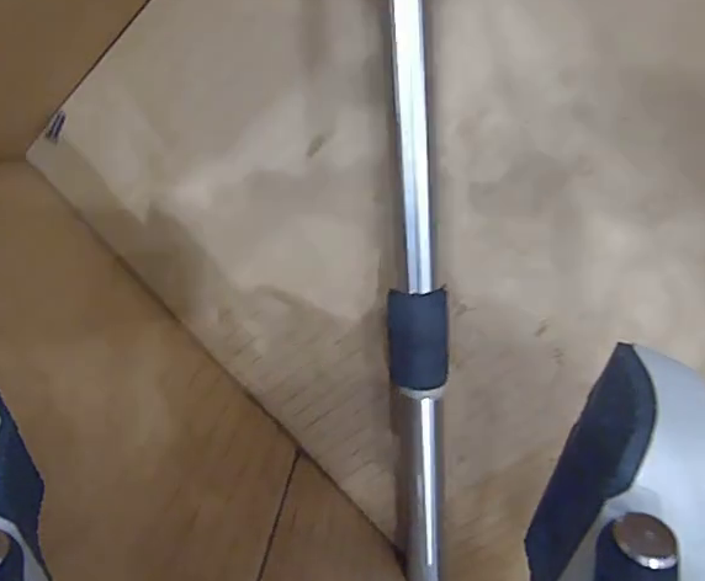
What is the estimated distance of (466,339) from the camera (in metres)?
0.215

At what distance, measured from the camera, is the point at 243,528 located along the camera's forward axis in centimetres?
18.5

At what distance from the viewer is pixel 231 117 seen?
0.195 metres

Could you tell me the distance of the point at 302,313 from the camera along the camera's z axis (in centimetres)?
21.7

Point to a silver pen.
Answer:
[411,171]

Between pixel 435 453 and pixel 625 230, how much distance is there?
0.328ft

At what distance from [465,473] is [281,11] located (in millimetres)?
178

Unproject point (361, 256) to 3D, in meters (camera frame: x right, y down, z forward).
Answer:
(0.001, -0.008, 0.207)

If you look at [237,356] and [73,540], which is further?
[237,356]

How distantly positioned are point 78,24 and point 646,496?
0.179 m

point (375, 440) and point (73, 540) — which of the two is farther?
point (375, 440)

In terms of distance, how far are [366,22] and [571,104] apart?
0.067 m

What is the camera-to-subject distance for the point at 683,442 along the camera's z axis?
0.281 feet

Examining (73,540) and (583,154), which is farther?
(583,154)

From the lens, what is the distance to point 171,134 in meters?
0.199

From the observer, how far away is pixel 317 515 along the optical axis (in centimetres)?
22.0

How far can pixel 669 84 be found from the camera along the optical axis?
18.4 cm

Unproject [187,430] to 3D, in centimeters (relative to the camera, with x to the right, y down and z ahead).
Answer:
(-5.6, 4.9, 19.2)
